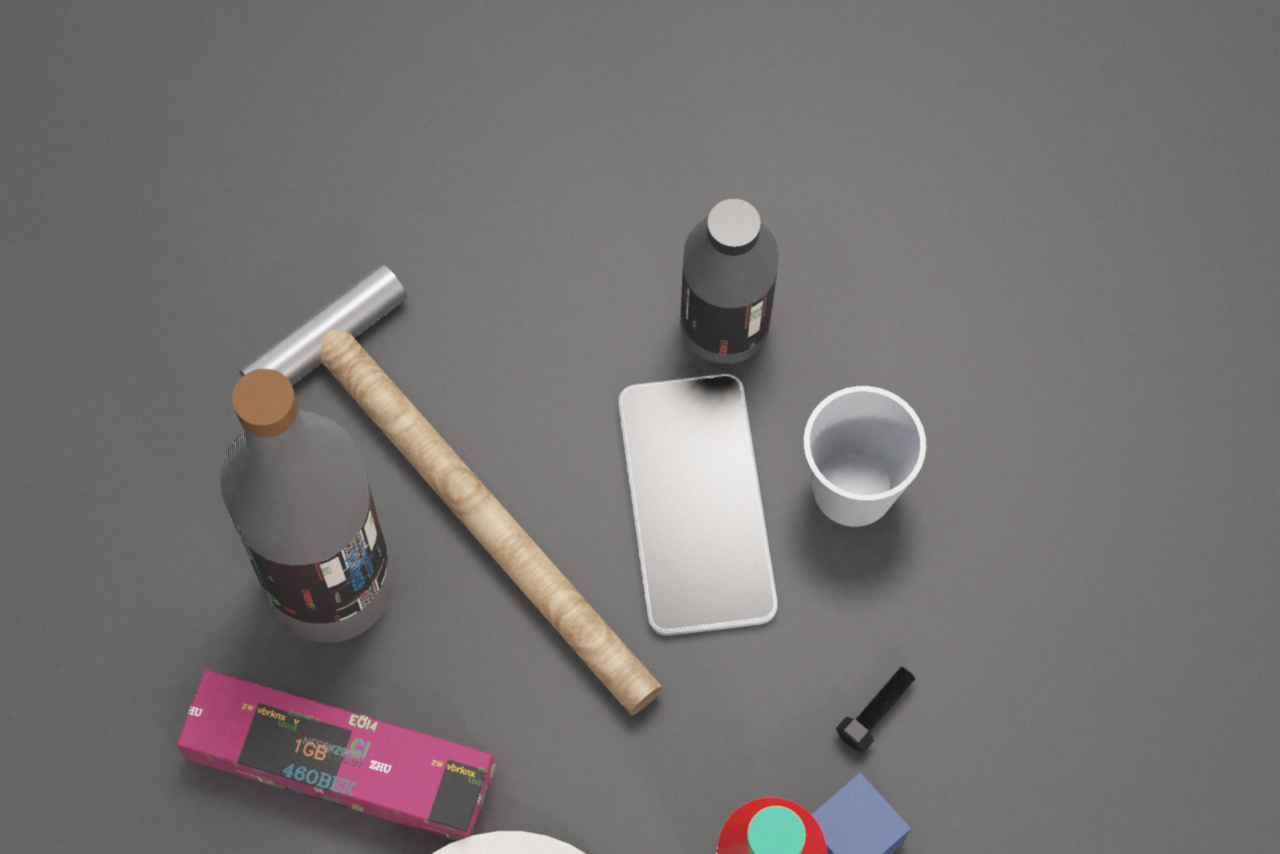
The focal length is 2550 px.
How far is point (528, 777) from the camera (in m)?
1.49
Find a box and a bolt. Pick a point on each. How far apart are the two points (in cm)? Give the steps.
Box: at (337, 756), depth ≈ 145.6 cm
Bolt: at (874, 712), depth ≈ 148.8 cm
Gap across the image ≈ 31.0 cm
Depth gap = 148.8 - 145.6 = 3.2 cm
Straight-line distance = √(gap across the image² + depth gap²) = √(31.0² + 3.2²) = 31.2 cm
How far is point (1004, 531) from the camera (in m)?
1.54
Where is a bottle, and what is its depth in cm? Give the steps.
Location: (305, 513)
Opposite edges: (236, 528), (367, 480)
Size in the image = √((367 - 236)² + (528 - 480)²) = 140 px
Actual size ≈ 7.3 cm
Distance = focal length · actual size / size in the image = 2550 · 7.3 / 140 = 133.0 cm
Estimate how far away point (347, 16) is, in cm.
166.8
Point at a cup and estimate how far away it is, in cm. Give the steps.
Location: (862, 453)
Opposite edges: (817, 501), (901, 399)
Size in the image = √((901 - 817)² + (501 - 399)²) = 132 px
Actual size ≈ 7.8 cm
Distance = focal length · actual size / size in the image = 2550 · 7.8 / 132 = 150.7 cm
